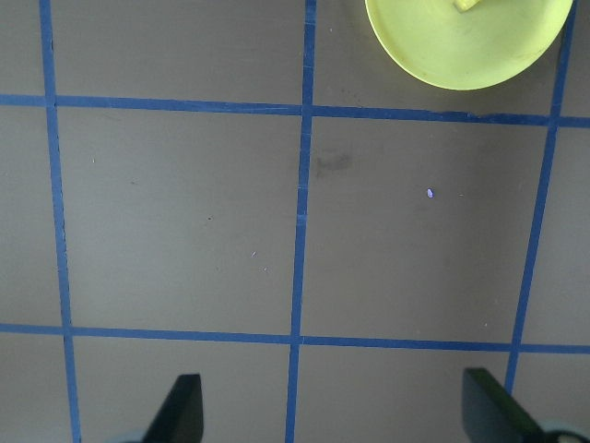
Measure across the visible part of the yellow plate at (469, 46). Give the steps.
Physical span ≈ 14.8 cm
Edges: (382, 45), (549, 45)
Apparent span = 549 - 382 = 167 px
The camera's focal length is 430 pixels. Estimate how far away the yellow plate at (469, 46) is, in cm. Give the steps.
Depth = focal length × physical span / apparent span = 430 × 14.8 / 167 = 38.1 cm
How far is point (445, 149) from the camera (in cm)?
41.4
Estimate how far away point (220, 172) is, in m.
0.420
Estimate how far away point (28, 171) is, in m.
0.420
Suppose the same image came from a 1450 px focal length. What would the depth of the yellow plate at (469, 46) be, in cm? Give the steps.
Depth = focal length × physical span / apparent span = 1450 × 14.8 / 167 = 128.5 cm
